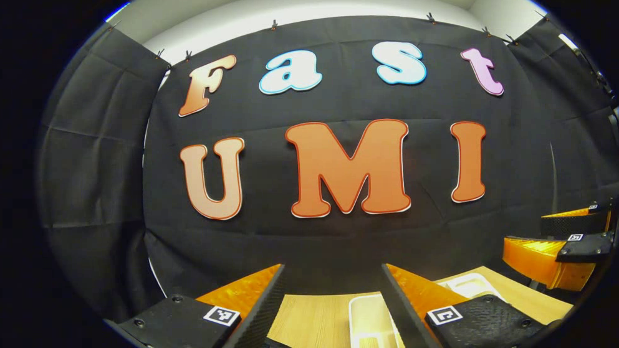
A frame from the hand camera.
(1) Quick one: depth of the spot at pixel (250, 190)? (Unit: centimeters) Format: JSON
Solution: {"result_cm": 63.5}
(2) What's the depth of the spot at pixel (338, 58) in this frame? (Unit: centimeters) Format: JSON
Solution: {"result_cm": 58.8}
(3) What's the distance to the spot at pixel (249, 300) from the camera position? (Unit: centimeters) Format: JSON
Solution: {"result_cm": 7.4}
(4) Is the spot at pixel (398, 96) less than 38 cm away from where the picture was taken? Format: JSON
Solution: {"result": false}
